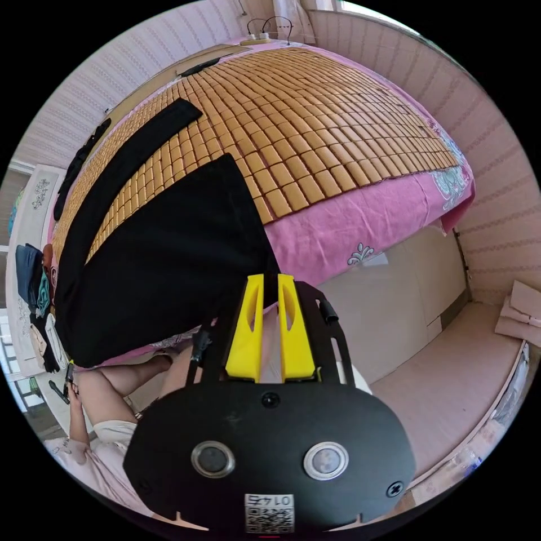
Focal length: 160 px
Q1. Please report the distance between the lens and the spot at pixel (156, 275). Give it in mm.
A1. Approx. 218 mm

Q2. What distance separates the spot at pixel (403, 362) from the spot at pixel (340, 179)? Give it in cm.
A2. Approx. 103 cm

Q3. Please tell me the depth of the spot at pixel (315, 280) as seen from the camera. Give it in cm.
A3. Approx. 23 cm

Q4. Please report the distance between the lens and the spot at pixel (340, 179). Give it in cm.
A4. Approx. 18 cm

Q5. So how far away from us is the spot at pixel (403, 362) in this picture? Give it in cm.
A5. Approx. 64 cm

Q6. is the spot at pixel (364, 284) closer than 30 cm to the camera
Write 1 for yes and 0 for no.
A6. 0

